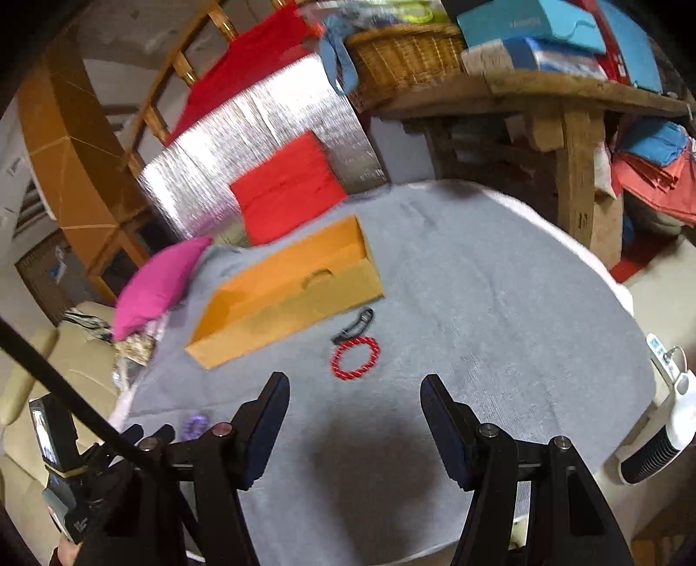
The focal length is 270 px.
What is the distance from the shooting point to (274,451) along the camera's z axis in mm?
265

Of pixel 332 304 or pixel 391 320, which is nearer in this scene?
pixel 391 320

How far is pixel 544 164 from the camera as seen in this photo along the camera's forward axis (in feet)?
1.628

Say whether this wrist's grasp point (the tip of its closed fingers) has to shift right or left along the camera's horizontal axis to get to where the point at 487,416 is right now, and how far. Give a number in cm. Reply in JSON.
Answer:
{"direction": "right", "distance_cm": 11.9}

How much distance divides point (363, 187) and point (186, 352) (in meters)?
0.931

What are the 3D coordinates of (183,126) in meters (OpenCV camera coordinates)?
(-0.715, -0.763, 0.769)

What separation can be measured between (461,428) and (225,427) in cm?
7.7

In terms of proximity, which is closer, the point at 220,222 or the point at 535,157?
the point at 535,157

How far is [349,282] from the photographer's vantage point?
357 millimetres

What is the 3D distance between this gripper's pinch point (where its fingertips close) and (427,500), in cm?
14.5

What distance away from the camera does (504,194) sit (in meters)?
0.455

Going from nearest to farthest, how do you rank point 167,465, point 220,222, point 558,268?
point 167,465 < point 558,268 < point 220,222

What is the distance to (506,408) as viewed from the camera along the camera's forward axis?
0.200 m

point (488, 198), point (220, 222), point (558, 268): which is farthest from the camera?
point (220, 222)

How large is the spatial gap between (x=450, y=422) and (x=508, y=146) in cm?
81.3

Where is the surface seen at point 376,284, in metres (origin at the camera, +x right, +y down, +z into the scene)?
(0.032, -0.030, 0.363)

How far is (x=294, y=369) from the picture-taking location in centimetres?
35.1

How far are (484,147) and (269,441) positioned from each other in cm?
93.3

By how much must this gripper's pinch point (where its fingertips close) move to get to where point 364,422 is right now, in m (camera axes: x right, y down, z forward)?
(0.011, 0.080, 0.123)

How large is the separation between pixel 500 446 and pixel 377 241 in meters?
0.473

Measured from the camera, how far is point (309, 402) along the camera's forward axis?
29.9 centimetres

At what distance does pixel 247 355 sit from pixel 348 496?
29.8cm

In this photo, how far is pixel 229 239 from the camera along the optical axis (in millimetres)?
1142

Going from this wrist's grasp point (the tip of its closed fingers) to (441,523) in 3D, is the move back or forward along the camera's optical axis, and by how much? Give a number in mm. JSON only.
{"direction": "forward", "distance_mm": 24}

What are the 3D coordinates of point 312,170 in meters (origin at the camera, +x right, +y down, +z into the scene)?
(-0.146, -0.503, 0.886)

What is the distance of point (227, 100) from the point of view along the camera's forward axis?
743mm
